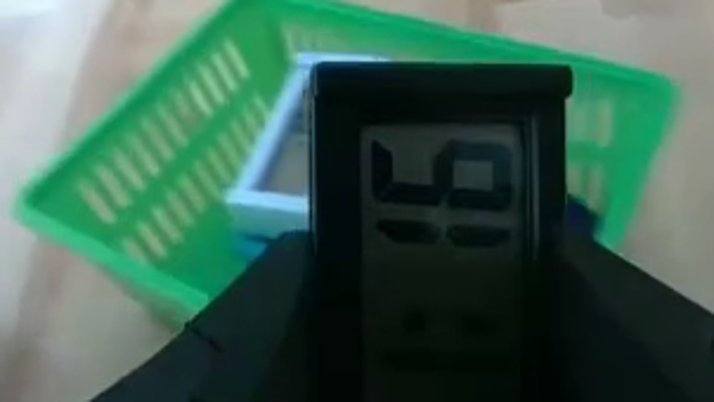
- Can you measure the grey display located at (436, 249) to the spot at (317, 161)?
- 0.7 inches
- Q: distance between the spot at (48, 114) and the spot at (601, 117)?
- 9.1 inches
- Report the depth value at the spot at (317, 161).
- 3.6 inches
